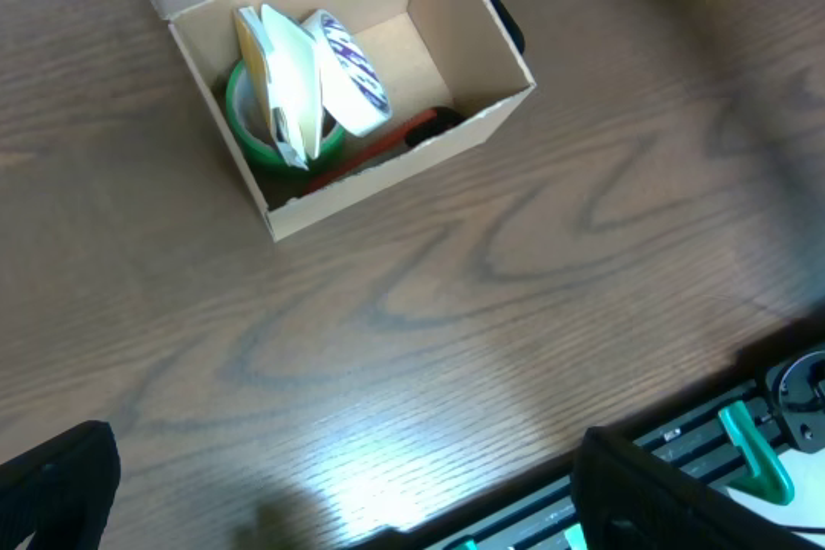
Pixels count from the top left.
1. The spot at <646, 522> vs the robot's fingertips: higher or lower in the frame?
The spot at <646, 522> is lower in the frame.
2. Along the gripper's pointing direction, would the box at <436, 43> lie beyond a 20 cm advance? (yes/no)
yes
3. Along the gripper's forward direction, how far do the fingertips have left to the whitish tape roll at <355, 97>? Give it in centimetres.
In the gripper's forward direction, the gap from the tips to the whitish tape roll at <355, 97> measures 27.7 cm.
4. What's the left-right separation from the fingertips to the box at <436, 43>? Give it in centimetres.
Centering the tool tip on the box at <436, 43> calls for a sideways translation of 7.5 cm right.
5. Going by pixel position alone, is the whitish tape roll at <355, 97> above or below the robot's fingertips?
In the photo, the whitish tape roll at <355, 97> is above the robot's fingertips.
